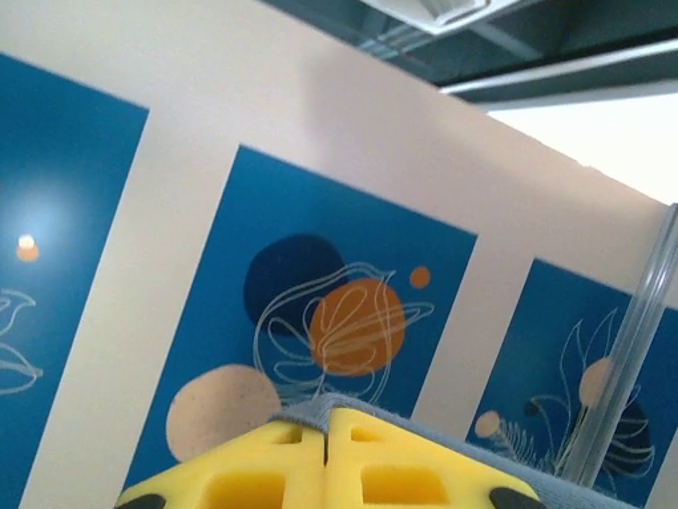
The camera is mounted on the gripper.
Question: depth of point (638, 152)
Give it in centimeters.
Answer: 324.8

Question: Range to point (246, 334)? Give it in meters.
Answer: 0.758

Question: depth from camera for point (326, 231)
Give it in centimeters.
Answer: 77.2

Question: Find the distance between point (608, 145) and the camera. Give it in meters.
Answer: 3.455

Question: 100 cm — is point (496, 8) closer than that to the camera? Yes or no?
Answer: no

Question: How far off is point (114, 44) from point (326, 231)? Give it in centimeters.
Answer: 37.3

